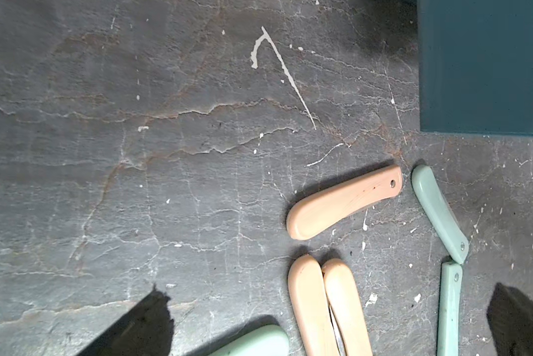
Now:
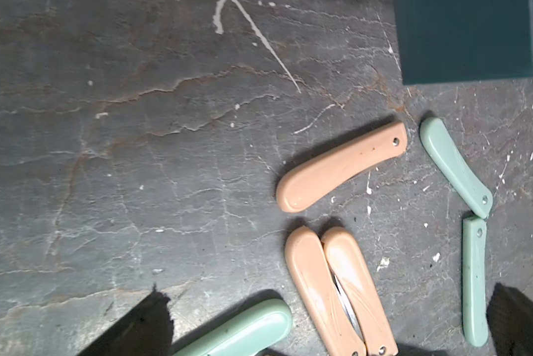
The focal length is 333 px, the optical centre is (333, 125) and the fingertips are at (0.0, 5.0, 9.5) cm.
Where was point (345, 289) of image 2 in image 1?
[338, 320]
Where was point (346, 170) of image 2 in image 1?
[350, 205]
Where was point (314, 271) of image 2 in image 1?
[313, 299]
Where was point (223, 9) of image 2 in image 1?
[260, 47]
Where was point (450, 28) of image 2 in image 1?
[470, 94]
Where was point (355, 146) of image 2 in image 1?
[359, 184]
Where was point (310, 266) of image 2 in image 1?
[310, 294]
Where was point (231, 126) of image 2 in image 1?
[254, 152]
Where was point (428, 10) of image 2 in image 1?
[452, 77]
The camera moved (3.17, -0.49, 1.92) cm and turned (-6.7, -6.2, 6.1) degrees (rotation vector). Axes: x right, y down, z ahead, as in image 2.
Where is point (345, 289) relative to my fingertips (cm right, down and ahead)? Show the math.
Same point in image 1: (338, 320)
Lens distortion: small
Without the rotation = (338, 320) rotated by (6.7, 6.2, -6.1) degrees = (391, 269)
Shift in x = 391 - 345 = 46 px
Pixels from centre = 391 - 333 = 58 px
Depth = (focal length * move right - pixels from centre * move ahead) / shift = (333 * 3.17 - 58 * 1.92) / 46 = (1055.61 - 111.36) / 46 = 944.25 / 46 = 20.5 cm
Right of the camera ~ 0.8 cm
Down from the camera ~ 9.5 cm
From the fingertips = (right, down, depth) - fingertips = (0.8, 9.5, 20.5) - (0.0, 5.0, 9.5) = (0.8, 4.5, 11.0) cm
Between the fingers? no
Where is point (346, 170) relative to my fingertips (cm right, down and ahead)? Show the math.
Same point in image 1: (350, 205)
Lens distortion: small
Without the rotation = (350, 205) rotated by (6.7, 6.2, -6.1) degrees = (392, 161)
Shift in x = 392 - 346 = 46 px
Pixels from centre = 392 - 333 = 59 px
Depth = (focal length * move right - pixels from centre * move ahead) / shift = (333 * 3.17 - 59 * 1.92) / 46 = (1055.61 - 113.28) / 46 = 942.33 / 46 = 20.5 cm
Right of the camera ~ 0.9 cm
Down from the camera ~ 2.6 cm
From the fingertips = (right, down, depth) - fingertips = (0.9, 2.6, 20.5) - (0.0, 5.0, 9.5) = (0.9, -2.4, 11.0) cm
Between the fingers? no
